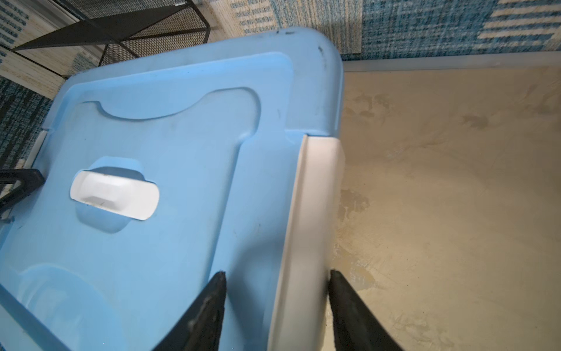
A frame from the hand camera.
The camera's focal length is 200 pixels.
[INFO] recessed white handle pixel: (114, 194)
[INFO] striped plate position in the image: striped plate not found
